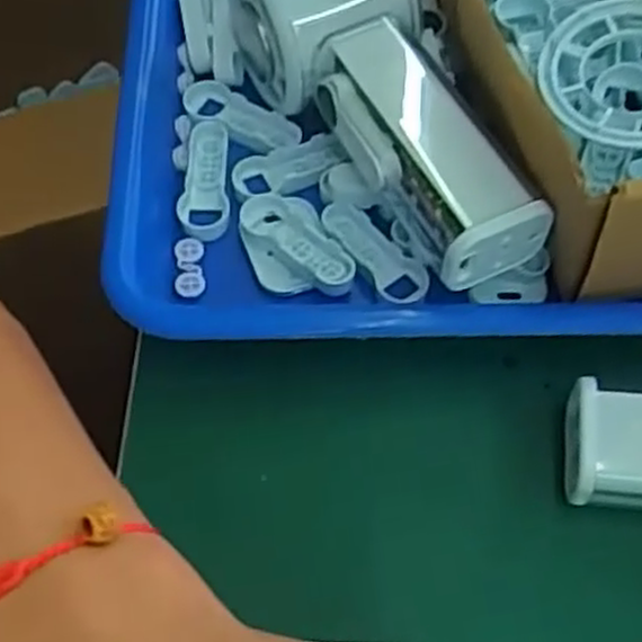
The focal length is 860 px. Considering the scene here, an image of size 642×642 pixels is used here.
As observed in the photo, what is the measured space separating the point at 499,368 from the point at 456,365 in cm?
1.5

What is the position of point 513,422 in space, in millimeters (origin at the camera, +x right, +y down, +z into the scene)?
(68, 36, 303)

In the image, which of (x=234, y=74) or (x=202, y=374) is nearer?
(x=202, y=374)

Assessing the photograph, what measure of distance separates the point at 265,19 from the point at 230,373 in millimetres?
129

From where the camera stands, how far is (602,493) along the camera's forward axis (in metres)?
0.27

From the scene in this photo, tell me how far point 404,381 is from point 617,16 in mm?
138

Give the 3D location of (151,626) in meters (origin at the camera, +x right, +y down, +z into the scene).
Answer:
(-0.039, 0.070, 0.192)

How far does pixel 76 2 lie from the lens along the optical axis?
802 mm

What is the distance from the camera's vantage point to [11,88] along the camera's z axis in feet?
2.81

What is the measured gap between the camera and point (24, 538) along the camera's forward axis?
0.20 metres

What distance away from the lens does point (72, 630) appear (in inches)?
7.44

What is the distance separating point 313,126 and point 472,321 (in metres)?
0.11

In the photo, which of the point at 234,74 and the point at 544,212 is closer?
the point at 544,212

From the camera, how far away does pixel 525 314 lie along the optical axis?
0.29 meters

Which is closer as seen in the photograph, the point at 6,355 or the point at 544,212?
the point at 6,355

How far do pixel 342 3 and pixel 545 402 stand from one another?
0.17 metres

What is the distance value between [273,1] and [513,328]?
145 millimetres

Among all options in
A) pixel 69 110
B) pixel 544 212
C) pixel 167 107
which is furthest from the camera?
pixel 69 110

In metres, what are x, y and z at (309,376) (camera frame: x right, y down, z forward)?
(-0.004, 0.020, 0.306)

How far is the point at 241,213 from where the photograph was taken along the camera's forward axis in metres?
0.32

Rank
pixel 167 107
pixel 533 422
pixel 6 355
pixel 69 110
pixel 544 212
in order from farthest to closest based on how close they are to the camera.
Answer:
pixel 69 110, pixel 167 107, pixel 533 422, pixel 544 212, pixel 6 355

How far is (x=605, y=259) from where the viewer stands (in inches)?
10.78

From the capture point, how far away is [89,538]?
202mm
